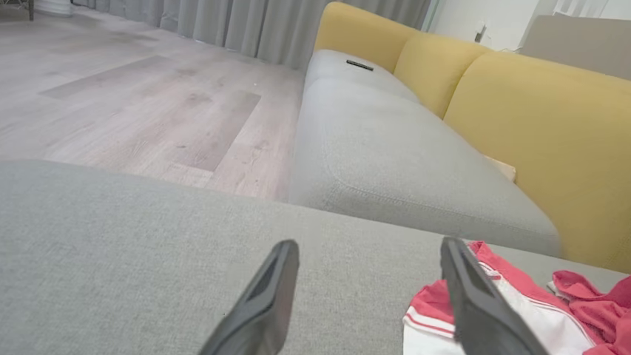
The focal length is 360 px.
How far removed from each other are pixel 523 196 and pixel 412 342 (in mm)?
714

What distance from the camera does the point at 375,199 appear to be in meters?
0.639

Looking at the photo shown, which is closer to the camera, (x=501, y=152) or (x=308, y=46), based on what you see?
(x=501, y=152)

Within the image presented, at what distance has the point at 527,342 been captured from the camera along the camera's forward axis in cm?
6.1

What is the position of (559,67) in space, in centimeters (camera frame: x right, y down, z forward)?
(74.5, -34.3, 104.7)

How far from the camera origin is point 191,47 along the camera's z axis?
3.260m

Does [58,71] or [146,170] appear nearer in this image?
[146,170]

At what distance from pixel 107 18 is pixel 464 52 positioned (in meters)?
3.004

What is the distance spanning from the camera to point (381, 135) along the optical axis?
87.5cm

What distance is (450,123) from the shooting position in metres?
1.568

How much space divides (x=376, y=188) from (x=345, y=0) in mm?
3347

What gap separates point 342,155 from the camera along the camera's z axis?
2.425 feet

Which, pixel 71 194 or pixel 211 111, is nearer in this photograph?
pixel 71 194

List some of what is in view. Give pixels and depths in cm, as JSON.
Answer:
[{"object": "long grey sofa seat", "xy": [397, 157], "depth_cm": 75.3}]

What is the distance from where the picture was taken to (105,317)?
235mm

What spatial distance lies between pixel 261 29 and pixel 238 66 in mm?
755

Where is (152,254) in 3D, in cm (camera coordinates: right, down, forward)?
(-12.8, 6.1, 29.8)

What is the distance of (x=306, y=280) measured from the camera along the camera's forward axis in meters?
0.302
